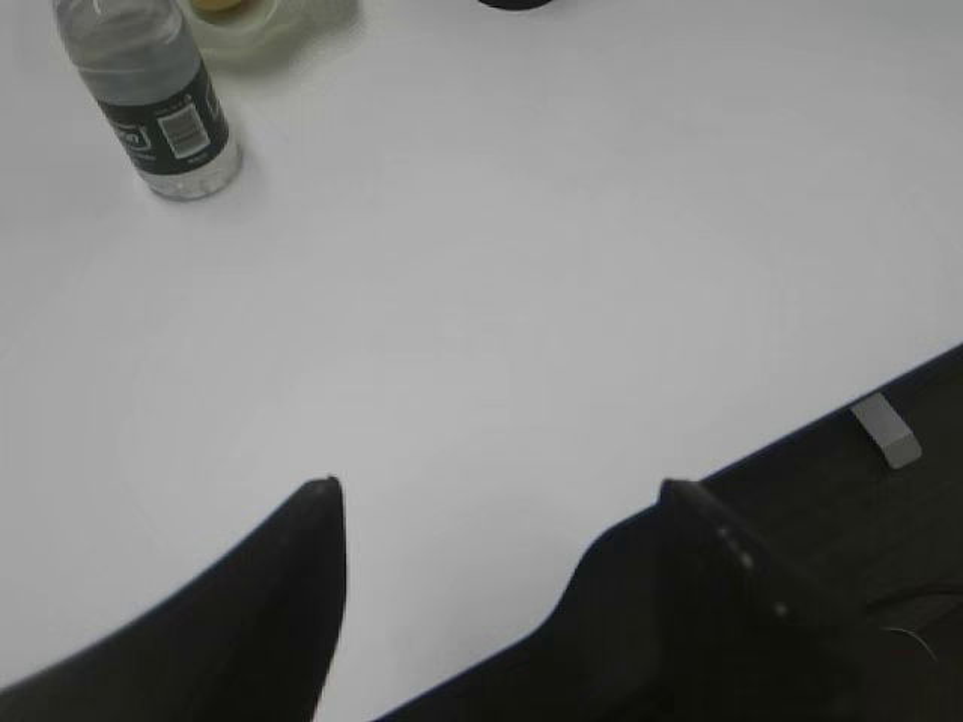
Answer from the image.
The left/right gap between the gripper fingers and the bottle @ (131, 48) measures 17.1 cm left.
In the tool frame, the up-or-down offset from the tool line to the bottle @ (131, 48) is 7.2 cm up.
To be level with the bottle @ (131, 48), the gripper must still advance 27.9 cm.
